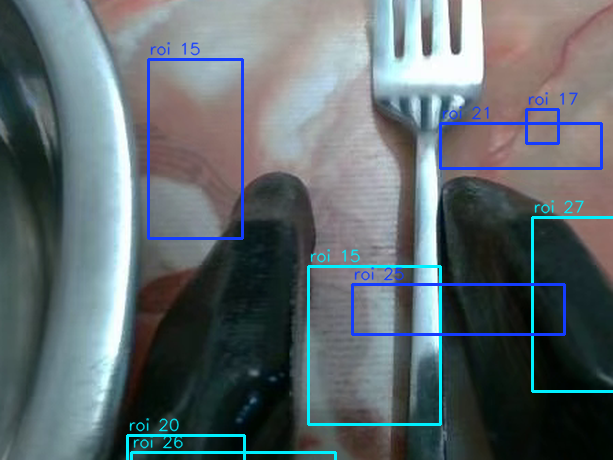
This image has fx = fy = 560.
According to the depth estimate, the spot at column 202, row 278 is 7.4 centimeters from the camera.
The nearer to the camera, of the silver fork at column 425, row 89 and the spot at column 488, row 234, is the spot at column 488, row 234.
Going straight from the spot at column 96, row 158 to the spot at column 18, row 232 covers 4.6 centimeters.
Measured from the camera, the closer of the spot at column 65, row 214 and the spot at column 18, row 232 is the spot at column 65, row 214.
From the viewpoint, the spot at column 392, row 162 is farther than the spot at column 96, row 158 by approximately 4.8 centimeters.
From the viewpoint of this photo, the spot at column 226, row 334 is 6.2 centimeters away.
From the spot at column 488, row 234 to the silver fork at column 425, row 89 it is 4.7 centimeters.
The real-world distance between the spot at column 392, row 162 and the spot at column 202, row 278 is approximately 5.5 centimeters.
